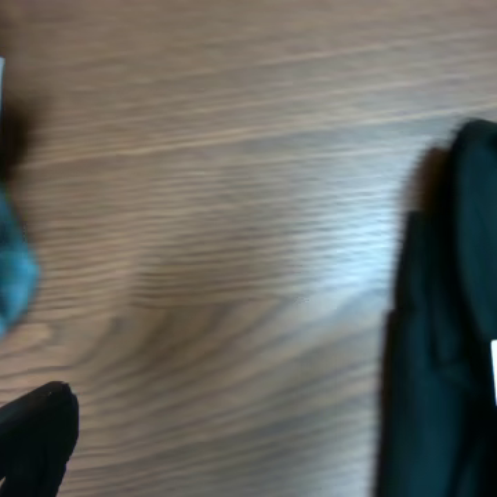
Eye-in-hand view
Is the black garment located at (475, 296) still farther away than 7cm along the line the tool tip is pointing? yes
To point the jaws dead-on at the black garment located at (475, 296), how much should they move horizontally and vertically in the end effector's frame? 8.4cm right and 3.8cm down.
